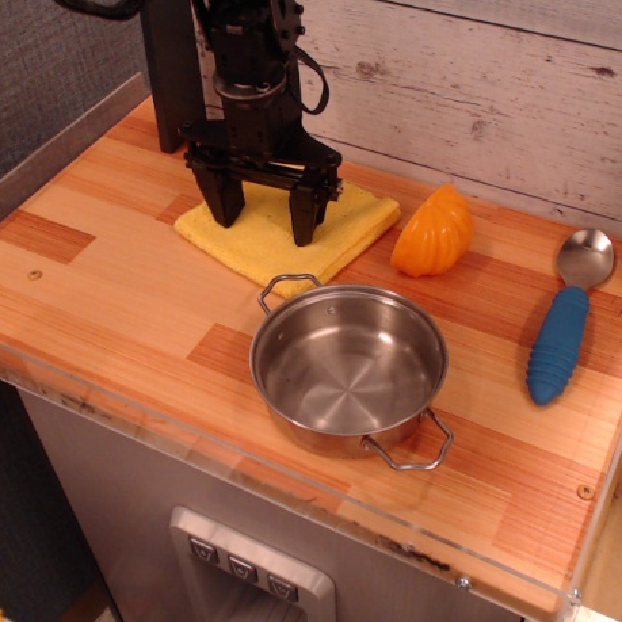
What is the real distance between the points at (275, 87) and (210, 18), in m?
0.049
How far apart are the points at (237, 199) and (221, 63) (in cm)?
11.6
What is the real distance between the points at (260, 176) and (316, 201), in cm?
3.8
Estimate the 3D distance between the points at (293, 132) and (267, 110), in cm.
3.9
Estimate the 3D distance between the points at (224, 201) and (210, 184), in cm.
1.9
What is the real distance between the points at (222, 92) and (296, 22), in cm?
5.6
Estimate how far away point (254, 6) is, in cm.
43.6
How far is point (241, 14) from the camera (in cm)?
43.0
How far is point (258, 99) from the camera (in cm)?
44.3
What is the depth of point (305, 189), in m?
0.477
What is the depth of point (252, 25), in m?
0.421
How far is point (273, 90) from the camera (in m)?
0.444
